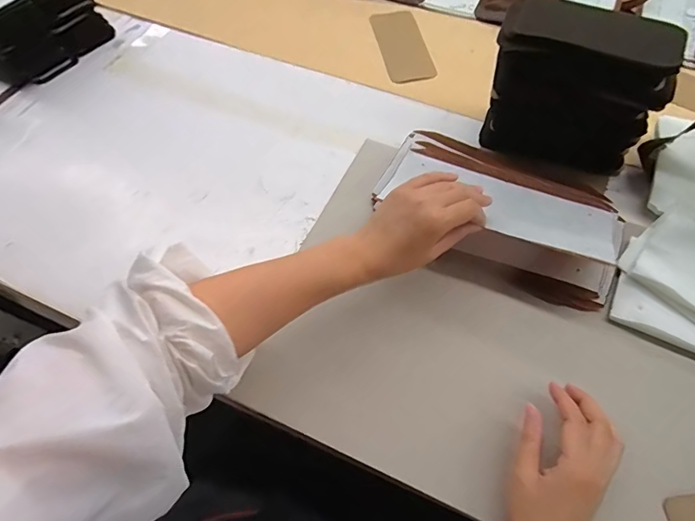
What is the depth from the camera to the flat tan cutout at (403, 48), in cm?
69.1
